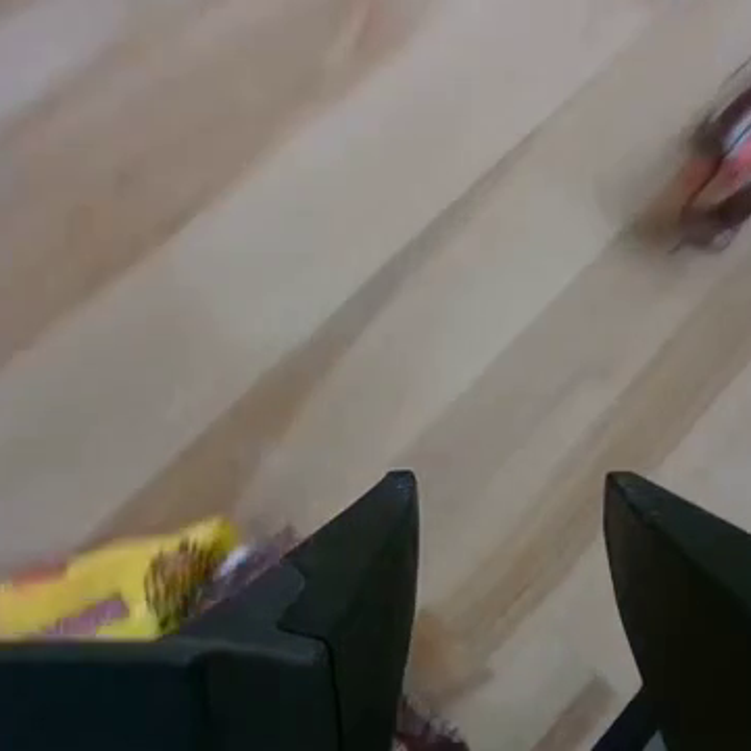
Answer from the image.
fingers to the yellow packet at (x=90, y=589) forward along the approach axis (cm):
5
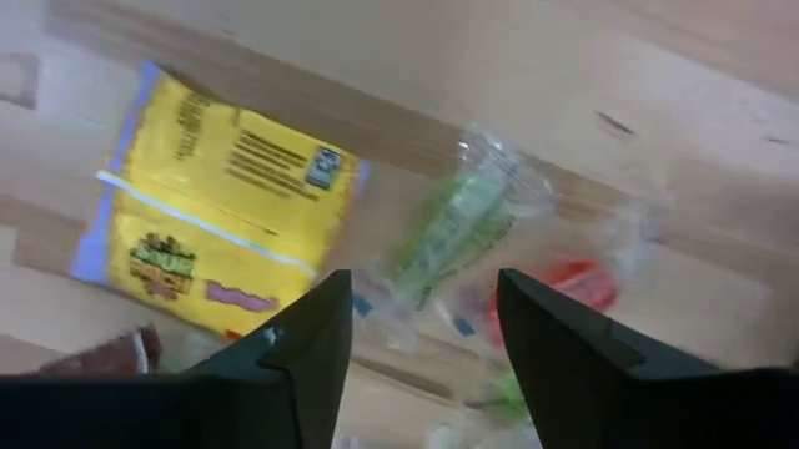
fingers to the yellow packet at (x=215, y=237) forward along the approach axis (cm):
3
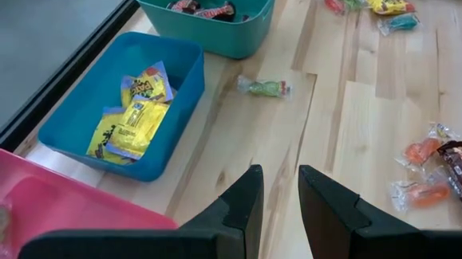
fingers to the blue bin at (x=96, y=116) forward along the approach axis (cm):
23
